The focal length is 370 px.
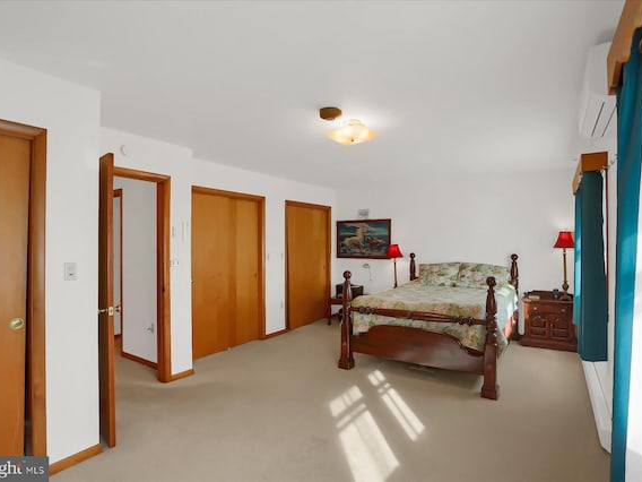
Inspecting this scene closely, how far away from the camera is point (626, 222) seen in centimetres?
127

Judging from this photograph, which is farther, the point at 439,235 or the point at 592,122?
the point at 439,235

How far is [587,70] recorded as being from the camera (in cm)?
184

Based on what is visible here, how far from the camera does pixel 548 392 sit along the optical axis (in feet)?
10.5

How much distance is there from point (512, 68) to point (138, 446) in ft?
10.5

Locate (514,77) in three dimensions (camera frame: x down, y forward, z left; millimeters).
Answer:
(-945, 2116, -1123)

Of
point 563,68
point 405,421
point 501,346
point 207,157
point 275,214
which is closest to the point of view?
point 563,68

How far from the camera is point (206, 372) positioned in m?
3.76

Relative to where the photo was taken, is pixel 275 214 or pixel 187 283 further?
pixel 275 214

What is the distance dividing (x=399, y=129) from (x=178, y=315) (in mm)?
2686

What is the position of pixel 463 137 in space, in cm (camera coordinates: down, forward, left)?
(-93, 331, -129)

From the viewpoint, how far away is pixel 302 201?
5.71 m

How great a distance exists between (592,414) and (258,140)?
3.51 metres

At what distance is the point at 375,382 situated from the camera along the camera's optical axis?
345 centimetres

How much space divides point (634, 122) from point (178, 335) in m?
3.68

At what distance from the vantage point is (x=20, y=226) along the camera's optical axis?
2114 millimetres

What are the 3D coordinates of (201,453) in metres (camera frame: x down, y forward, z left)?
(1.33, 2.35, 0.74)

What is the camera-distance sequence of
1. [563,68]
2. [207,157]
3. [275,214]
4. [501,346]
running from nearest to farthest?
1. [563,68]
2. [501,346]
3. [207,157]
4. [275,214]

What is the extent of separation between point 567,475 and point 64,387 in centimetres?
293

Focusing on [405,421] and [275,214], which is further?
[275,214]

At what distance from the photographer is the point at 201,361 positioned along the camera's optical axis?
163 inches

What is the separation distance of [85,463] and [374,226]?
4.72 metres

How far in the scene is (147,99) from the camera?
8.14ft
